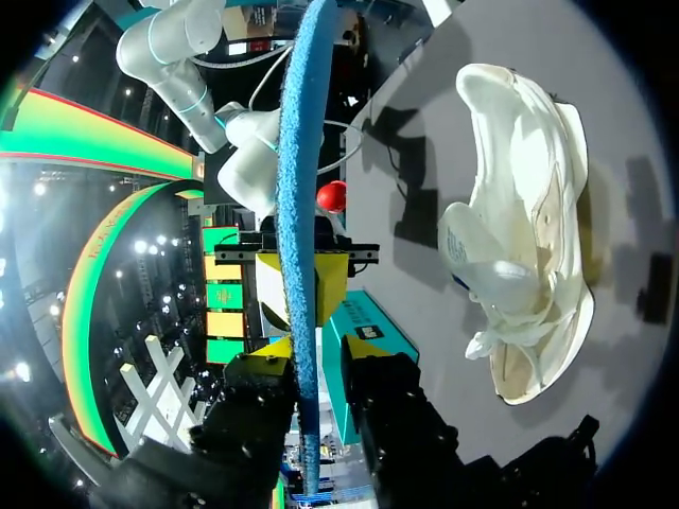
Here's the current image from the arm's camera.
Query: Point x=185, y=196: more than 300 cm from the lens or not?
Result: yes
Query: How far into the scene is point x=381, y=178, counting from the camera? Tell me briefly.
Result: About 55 cm.
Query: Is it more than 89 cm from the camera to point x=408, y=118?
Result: no
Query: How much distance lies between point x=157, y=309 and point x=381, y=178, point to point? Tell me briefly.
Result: About 678 cm, straight-line.
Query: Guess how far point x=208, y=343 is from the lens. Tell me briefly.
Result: About 629 cm from the camera.
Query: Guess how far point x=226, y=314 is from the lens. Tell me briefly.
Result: Estimated at 665 cm.
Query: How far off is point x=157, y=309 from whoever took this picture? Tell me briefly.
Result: It's about 480 cm away.
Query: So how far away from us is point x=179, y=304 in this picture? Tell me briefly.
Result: About 592 cm.
